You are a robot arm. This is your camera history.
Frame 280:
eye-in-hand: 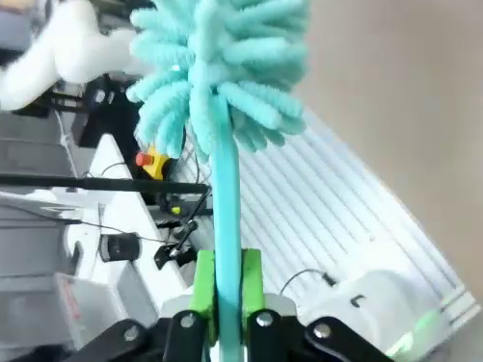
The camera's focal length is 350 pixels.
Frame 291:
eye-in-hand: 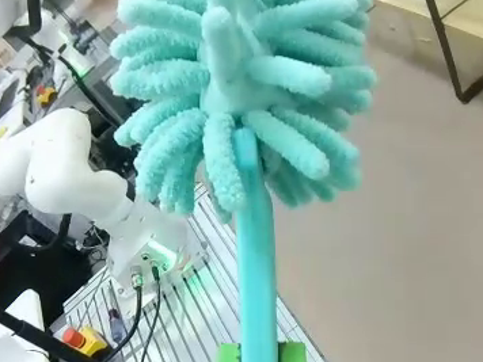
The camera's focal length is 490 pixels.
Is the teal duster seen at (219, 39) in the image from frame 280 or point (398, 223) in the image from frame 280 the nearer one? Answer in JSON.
{"estimate": "teal duster seen at (219, 39) in the image from frame 280"}

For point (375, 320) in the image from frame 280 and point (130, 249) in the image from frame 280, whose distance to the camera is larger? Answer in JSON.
{"estimate": "point (130, 249) in the image from frame 280"}

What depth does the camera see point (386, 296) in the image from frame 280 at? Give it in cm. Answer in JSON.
{"estimate_cm": 47.7}

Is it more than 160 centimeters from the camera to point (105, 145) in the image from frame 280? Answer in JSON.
{"estimate": false}

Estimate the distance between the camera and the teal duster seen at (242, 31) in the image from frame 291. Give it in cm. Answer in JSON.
{"estimate_cm": 10.7}

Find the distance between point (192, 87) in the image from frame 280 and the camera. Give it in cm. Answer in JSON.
{"estimate_cm": 11.1}

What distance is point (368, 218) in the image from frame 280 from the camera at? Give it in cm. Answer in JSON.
{"estimate_cm": 59.4}

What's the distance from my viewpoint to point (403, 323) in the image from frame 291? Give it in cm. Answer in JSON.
{"estimate_cm": 56.9}

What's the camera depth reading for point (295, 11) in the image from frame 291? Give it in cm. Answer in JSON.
{"estimate_cm": 10.9}

